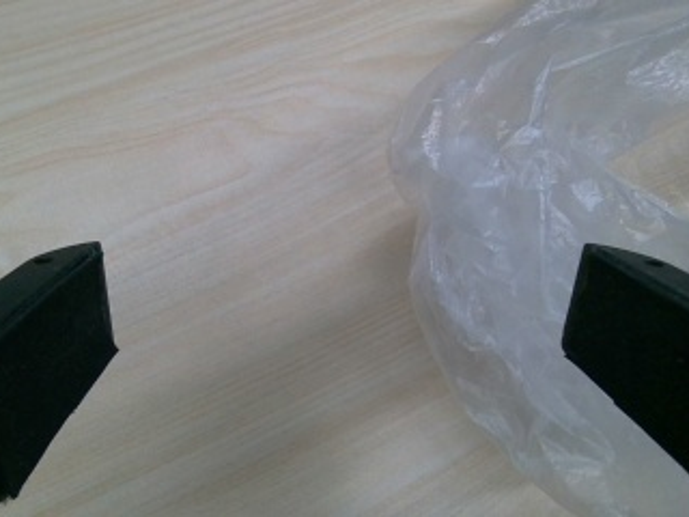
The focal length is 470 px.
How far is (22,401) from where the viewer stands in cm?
6.4

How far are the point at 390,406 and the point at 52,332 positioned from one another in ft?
0.384

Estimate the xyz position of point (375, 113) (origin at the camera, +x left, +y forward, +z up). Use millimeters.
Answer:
(-13, 196, 60)

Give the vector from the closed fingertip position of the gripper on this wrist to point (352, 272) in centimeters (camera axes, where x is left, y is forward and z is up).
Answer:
(-0.2, 6.2, -0.3)

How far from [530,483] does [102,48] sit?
0.759ft

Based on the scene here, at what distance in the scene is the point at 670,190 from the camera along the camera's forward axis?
0.674 ft

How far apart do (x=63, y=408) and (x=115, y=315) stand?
0.087m

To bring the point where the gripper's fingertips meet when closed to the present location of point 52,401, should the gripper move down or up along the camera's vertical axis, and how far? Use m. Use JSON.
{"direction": "down", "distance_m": 0.021}

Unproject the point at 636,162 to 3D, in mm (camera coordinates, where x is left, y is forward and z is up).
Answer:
(-122, 207, 40)

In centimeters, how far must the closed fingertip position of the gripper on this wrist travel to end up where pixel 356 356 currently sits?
6.2

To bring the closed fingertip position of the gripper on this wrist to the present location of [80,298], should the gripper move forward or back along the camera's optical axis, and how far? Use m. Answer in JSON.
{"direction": "back", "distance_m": 0.032}

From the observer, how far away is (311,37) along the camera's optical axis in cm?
20.2

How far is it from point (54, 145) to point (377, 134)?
12.7 cm

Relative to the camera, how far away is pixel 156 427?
5.81 inches

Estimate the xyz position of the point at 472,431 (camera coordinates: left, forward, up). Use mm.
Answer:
(-44, 164, -59)

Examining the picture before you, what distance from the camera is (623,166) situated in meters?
0.205

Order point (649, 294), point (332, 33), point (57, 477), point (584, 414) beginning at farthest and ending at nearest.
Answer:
point (332, 33)
point (584, 414)
point (57, 477)
point (649, 294)

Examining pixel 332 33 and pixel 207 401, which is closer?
pixel 207 401

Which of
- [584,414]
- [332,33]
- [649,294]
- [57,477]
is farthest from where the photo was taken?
[332,33]

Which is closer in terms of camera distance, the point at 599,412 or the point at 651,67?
the point at 599,412

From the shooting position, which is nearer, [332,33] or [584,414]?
[584,414]

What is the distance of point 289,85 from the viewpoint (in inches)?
7.61

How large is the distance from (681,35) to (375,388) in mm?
213

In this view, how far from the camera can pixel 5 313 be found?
6.3 centimetres

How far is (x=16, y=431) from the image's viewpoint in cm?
6.3

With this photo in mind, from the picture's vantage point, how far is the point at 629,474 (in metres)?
0.167
